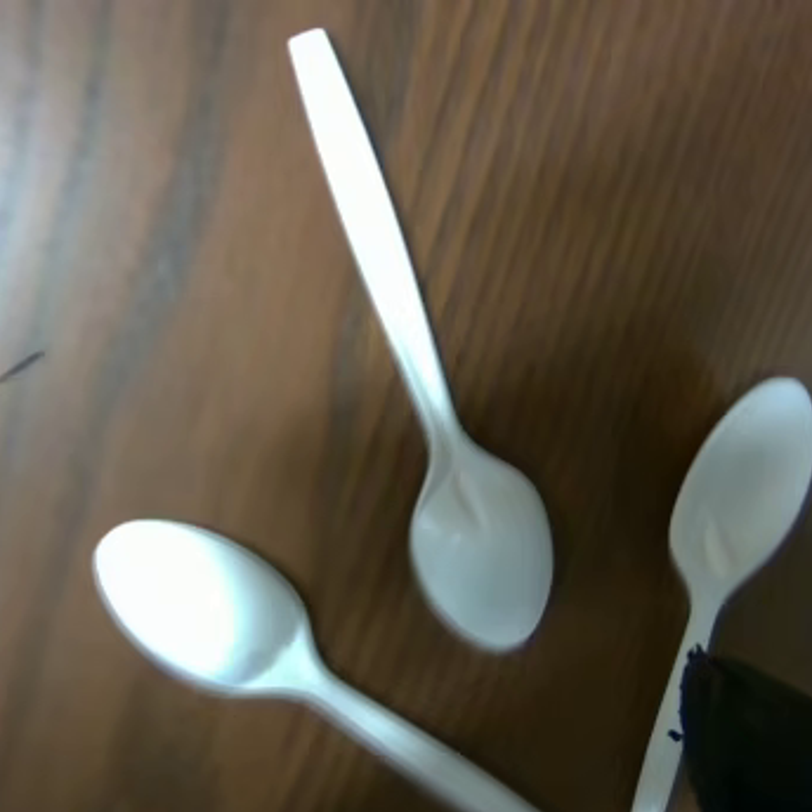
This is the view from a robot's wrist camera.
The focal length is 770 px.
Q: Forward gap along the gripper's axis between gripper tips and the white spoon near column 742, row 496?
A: Roughly 11.3 centimetres.
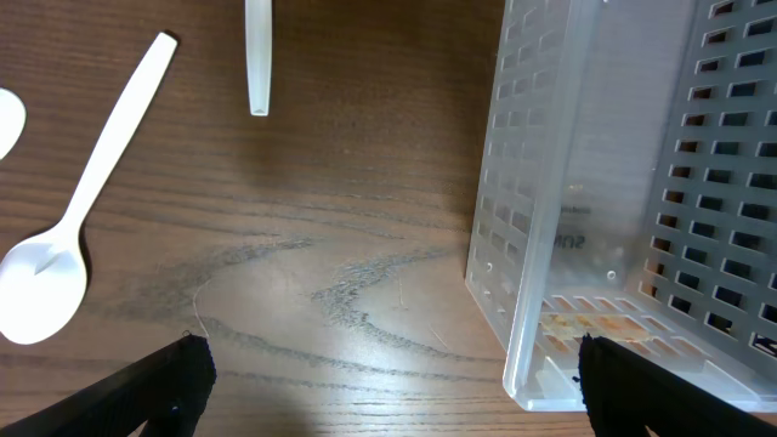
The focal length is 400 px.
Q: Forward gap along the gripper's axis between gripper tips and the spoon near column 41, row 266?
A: Roughly 8.3 centimetres.
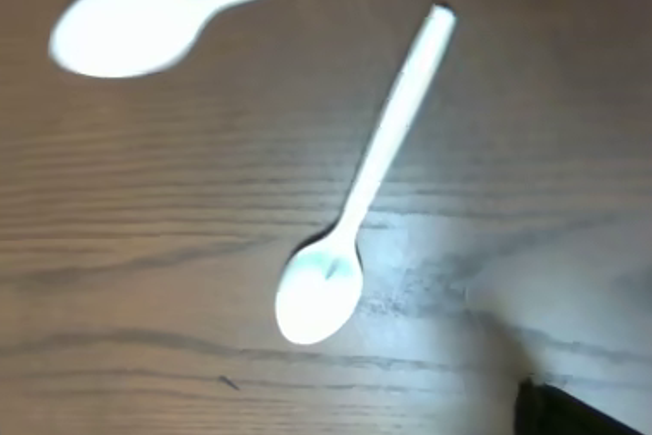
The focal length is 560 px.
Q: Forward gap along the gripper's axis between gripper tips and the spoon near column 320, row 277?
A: Roughly 15.6 centimetres.
